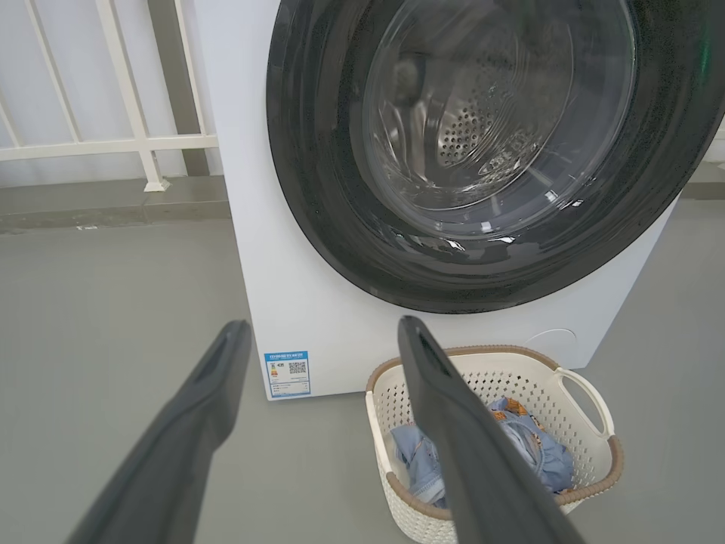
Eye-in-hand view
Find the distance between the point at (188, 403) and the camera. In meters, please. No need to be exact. 0.07 meters
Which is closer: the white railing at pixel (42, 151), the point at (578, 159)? the point at (578, 159)
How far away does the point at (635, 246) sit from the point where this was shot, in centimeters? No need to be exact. 54 centimeters
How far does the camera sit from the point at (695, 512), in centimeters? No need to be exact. 50 centimeters
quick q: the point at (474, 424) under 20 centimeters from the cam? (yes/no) yes
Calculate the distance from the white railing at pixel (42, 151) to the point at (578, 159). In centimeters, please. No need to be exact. 125 centimeters
